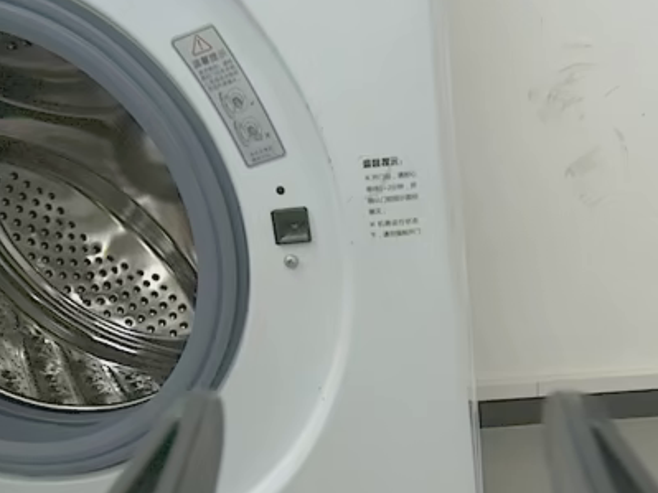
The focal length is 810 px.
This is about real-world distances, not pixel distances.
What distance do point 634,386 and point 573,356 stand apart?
0.309 feet

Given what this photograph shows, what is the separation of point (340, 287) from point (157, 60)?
0.168 meters

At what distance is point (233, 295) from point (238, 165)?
0.272ft

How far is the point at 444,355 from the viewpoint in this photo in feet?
1.629

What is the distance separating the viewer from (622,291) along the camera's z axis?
1.083 metres

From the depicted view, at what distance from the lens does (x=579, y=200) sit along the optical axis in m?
1.059

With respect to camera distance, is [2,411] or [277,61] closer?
[277,61]

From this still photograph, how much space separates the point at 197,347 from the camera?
0.538 meters

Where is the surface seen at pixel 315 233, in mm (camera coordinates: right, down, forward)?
(-9, -7, 505)

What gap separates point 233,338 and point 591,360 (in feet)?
2.380

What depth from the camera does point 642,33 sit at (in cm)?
99.1

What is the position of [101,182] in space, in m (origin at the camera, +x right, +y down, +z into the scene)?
(-0.242, -0.066, 0.900)

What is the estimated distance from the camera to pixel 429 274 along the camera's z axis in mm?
483

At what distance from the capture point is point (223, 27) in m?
0.479

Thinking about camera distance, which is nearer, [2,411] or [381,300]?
[381,300]

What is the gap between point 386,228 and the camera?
47.9 centimetres

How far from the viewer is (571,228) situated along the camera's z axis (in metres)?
1.072

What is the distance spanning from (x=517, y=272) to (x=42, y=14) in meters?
0.752

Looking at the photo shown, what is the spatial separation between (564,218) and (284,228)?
653 mm

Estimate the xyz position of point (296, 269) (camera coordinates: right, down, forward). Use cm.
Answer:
(-2.1, 1.5, 51.6)
